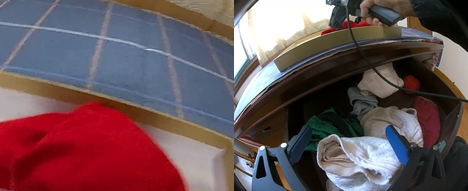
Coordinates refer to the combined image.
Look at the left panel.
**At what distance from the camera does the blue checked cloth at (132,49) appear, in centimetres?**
26.8 cm

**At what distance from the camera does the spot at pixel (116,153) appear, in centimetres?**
9.6 cm

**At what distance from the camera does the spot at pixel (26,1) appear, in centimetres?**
32.8 cm

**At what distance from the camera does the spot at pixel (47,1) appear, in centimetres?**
33.8 cm

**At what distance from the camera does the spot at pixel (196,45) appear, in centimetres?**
33.2 cm

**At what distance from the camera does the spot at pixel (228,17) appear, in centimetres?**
35.7 cm

